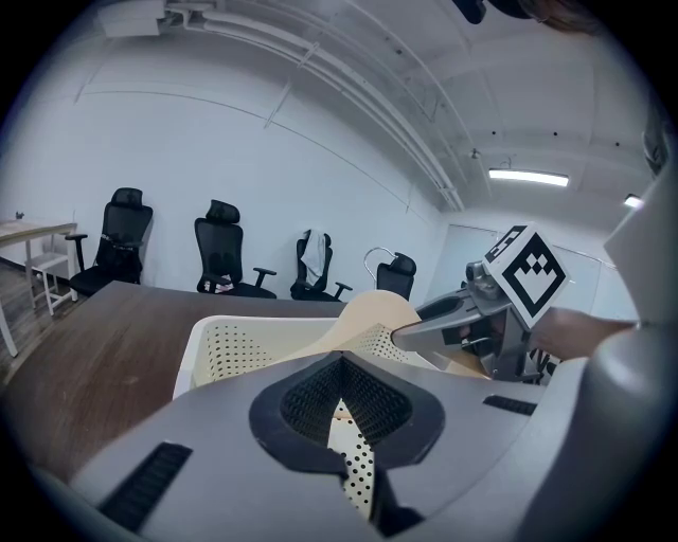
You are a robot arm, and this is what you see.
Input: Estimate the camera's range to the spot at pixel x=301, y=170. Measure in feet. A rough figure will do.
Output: 5 feet
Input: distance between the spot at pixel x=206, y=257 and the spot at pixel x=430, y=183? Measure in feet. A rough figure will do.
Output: 13 feet
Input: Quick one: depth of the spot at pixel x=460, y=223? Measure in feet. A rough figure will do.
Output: 10 feet
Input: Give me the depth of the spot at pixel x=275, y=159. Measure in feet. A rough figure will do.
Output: 5 feet
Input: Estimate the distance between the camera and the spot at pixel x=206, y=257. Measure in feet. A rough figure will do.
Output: 3 feet
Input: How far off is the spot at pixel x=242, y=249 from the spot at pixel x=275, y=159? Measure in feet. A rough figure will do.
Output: 3 feet
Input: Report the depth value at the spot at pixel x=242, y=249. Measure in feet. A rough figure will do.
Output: 5 feet
